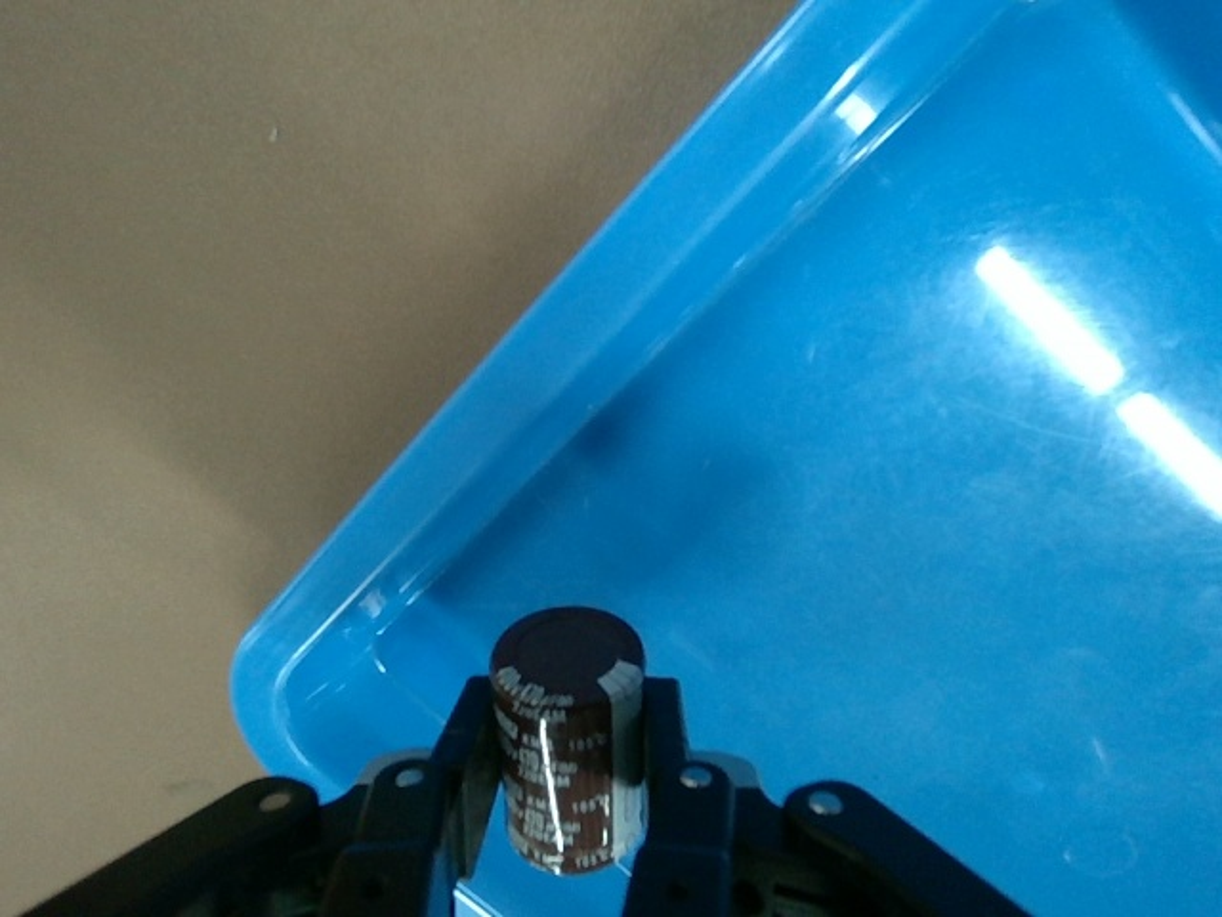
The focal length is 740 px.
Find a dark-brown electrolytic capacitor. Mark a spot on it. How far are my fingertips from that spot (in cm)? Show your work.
Where the fingertips would meet: at (570, 746), depth ≈ 16.4 cm
Dark-brown electrolytic capacitor: at (564, 734), depth ≈ 13.2 cm
Ahead = object depth - fingertip depth = 13.2 - 16.4 = -3.2 cm
Right of the fingertips ≈ 0.1 cm
Down from the fingertips ≈ -1.4 cm
Total distance = sqrt(ahead^2 + right^2 + down^2) = sqrt((-3.2)^2 + 0.1^2 + (-1.4)^2) = 3.5 cm
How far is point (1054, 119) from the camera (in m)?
0.127
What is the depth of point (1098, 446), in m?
0.148
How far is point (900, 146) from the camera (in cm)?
13.2
